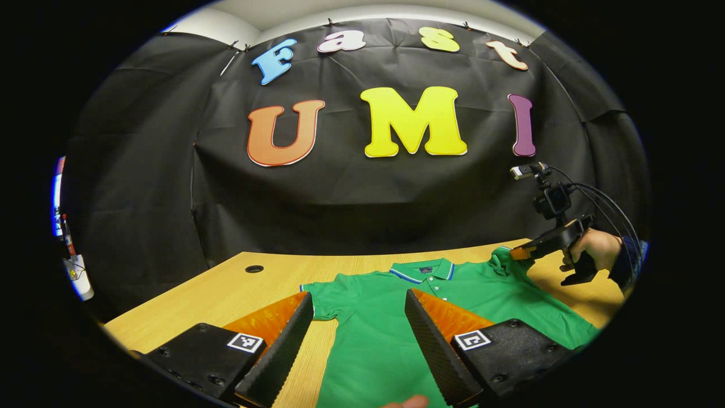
**what is distance of the surface at (x=364, y=211) to the camera
Report lengths in centimetres.**
59.2

**Work out how far the surface at (x=475, y=200) is from the surface at (x=392, y=127). Report lengths in centimetres.**
40.1

**Can you measure the surface at (x=308, y=181) to the surface at (x=241, y=182)? Report lengths in centimetres.**
27.1

**Range to the surface at (x=475, y=200)? Report lengths in centimetres.**
54.8

